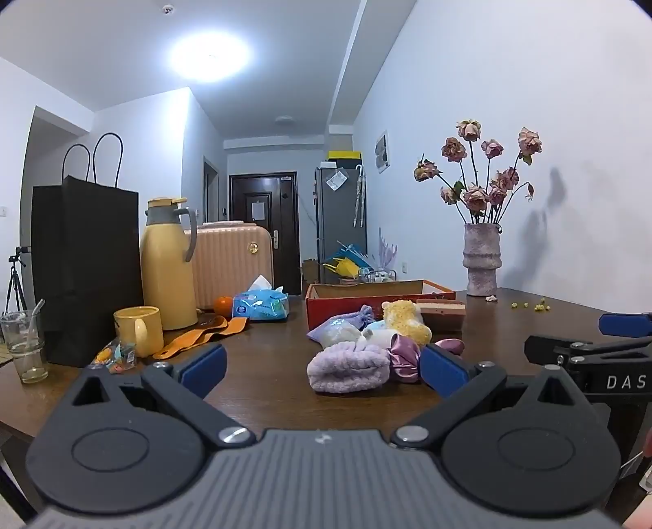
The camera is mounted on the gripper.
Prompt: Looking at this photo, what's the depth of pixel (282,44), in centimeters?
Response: 208.7 centimeters

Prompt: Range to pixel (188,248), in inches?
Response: 25.0 inches

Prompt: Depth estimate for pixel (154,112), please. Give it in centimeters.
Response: 259.0 centimeters

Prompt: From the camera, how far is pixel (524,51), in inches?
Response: 26.9 inches

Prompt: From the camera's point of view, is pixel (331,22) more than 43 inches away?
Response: Yes

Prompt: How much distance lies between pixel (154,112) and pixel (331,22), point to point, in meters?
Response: 2.067 meters

